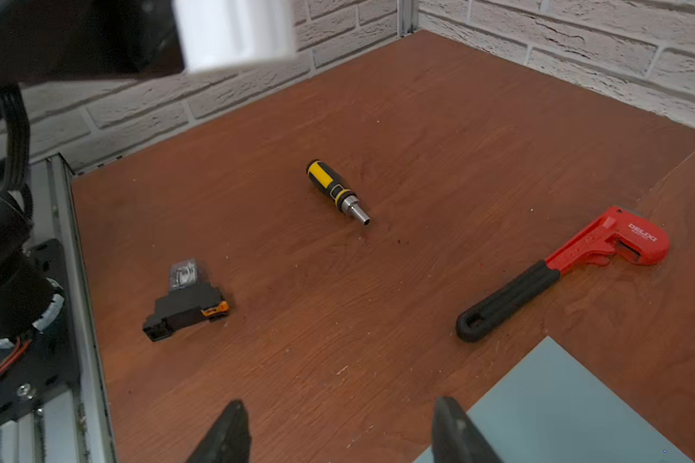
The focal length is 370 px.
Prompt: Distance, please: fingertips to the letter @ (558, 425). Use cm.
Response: 25.0

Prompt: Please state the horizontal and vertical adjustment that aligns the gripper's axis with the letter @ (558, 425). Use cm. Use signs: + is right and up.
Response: 16.0, -16.1

